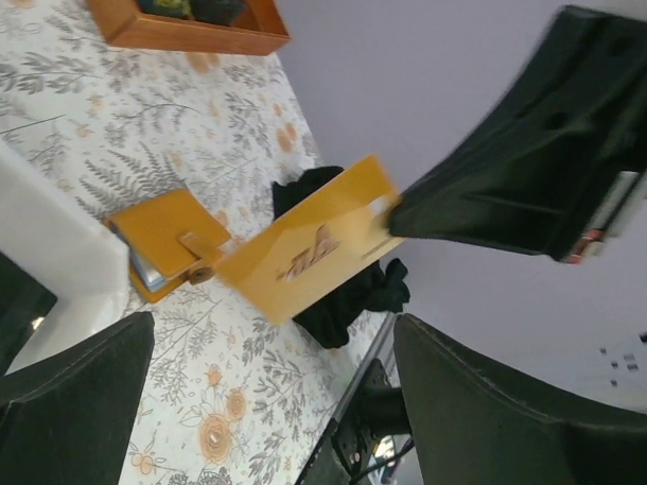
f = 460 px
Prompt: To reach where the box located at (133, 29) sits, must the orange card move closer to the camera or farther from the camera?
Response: farther

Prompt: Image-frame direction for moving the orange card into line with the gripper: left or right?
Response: left

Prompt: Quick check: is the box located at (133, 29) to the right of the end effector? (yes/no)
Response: No

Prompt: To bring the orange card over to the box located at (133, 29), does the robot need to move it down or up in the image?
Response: up

